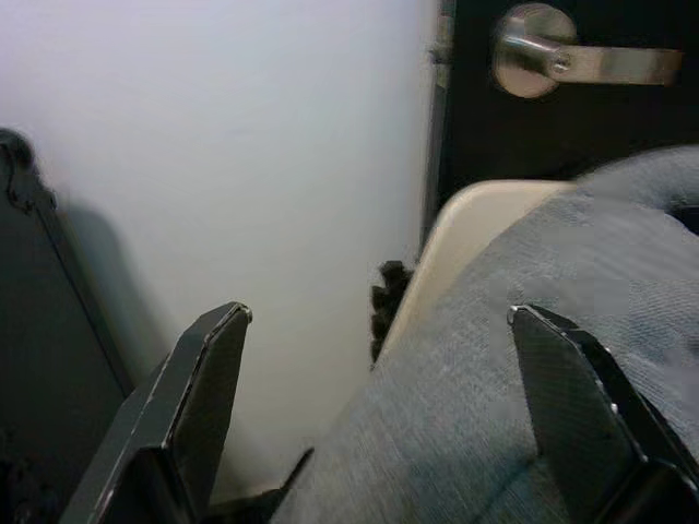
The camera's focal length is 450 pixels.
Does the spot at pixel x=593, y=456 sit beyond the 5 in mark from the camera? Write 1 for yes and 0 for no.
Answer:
0
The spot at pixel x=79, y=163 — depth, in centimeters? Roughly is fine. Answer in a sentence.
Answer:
The range from the camera to the spot at pixel x=79, y=163 is 45 cm.
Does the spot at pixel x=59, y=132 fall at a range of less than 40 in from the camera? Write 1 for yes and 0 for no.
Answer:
1
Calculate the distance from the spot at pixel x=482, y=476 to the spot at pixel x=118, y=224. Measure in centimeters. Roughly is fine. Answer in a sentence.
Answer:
The 3D distance between the spot at pixel x=482, y=476 and the spot at pixel x=118, y=224 comes to 50 cm.
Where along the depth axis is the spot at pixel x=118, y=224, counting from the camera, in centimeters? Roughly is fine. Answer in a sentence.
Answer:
The estimated depth of the spot at pixel x=118, y=224 from the camera is 50 cm.
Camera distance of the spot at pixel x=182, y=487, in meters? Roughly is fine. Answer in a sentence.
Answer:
Looking through the camera, the spot at pixel x=182, y=487 is about 0.07 m away.
